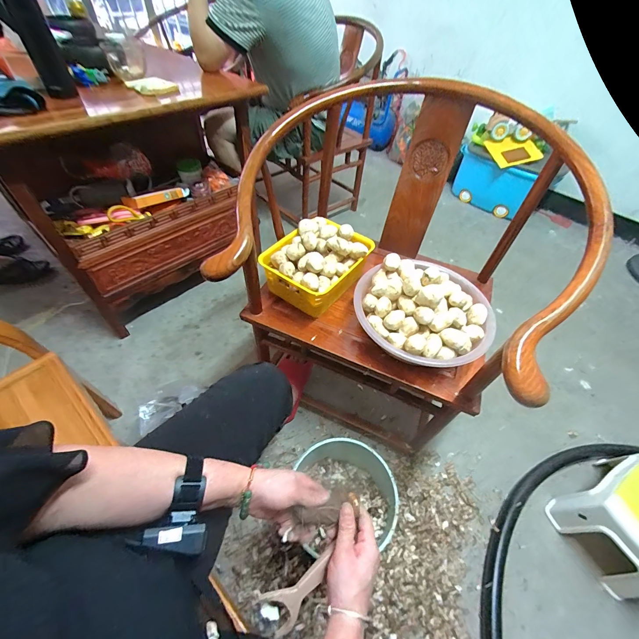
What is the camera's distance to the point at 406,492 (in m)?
0.850

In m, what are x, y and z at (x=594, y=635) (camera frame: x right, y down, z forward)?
(0.644, 0.738, 0.698)

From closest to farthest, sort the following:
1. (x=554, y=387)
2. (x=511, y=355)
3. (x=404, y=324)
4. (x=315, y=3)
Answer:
(x=511, y=355), (x=404, y=324), (x=315, y=3), (x=554, y=387)

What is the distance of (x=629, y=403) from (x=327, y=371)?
110.5cm

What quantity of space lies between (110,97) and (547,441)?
169.5 cm

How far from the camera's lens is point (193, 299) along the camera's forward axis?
1272 mm

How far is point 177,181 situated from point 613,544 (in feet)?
5.598

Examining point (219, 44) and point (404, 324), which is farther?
point (219, 44)

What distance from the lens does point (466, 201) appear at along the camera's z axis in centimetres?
186.7

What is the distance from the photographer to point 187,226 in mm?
1066

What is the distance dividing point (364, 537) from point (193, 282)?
43.30 inches

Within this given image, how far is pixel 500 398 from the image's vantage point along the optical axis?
1.093 meters

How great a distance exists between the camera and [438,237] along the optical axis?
1.631 m

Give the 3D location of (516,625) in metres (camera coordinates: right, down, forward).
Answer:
(0.462, 0.719, 0.702)

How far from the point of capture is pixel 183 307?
4.041ft

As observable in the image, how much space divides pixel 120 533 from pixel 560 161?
3.131ft

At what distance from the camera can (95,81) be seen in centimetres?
84.2

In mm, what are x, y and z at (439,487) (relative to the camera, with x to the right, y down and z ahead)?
(347, 486, 864)

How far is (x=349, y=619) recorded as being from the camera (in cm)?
32.9

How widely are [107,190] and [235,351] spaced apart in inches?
28.12

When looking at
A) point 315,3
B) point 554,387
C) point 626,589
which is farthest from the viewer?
point 554,387

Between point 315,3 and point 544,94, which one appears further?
point 544,94

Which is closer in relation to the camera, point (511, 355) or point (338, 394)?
point (511, 355)
